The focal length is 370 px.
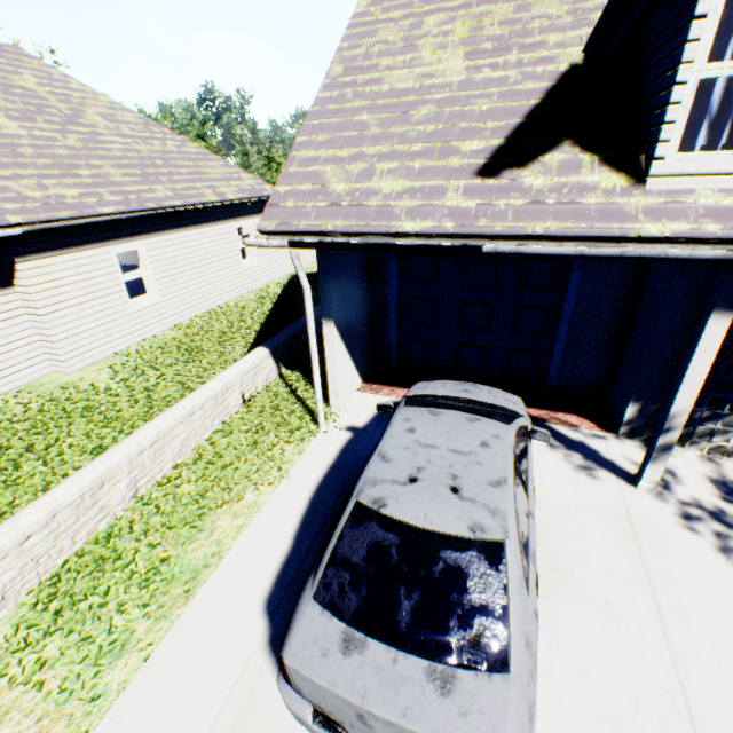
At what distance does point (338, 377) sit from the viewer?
22.4 ft

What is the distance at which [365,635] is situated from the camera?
2.62 m

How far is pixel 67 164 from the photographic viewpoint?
9.27 m

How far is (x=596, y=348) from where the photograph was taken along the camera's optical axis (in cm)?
689

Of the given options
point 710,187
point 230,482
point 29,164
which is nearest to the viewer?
point 710,187

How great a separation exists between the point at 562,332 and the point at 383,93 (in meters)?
5.16

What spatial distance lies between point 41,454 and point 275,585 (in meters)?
5.20

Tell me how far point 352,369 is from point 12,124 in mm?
10484

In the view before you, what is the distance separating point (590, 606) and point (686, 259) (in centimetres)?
363

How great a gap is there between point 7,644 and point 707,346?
8101 mm

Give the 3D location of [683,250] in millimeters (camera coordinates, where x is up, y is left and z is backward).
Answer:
(1158, -3156, -3652)

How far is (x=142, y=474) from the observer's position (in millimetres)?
5391

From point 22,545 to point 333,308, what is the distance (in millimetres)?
4916

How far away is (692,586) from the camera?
157 inches

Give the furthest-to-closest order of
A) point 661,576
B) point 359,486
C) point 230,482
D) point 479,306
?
point 479,306 > point 230,482 > point 661,576 > point 359,486

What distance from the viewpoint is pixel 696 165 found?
12.0 feet

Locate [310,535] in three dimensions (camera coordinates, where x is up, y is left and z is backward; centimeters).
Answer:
(-217, 71, -471)

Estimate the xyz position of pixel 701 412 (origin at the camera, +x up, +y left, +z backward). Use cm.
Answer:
(-69, -497, -544)

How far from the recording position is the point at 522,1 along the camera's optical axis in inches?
227

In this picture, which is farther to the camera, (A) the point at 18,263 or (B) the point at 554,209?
(A) the point at 18,263

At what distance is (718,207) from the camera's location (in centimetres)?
358

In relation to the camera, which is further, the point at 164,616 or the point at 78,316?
the point at 78,316

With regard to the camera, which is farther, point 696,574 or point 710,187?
point 696,574
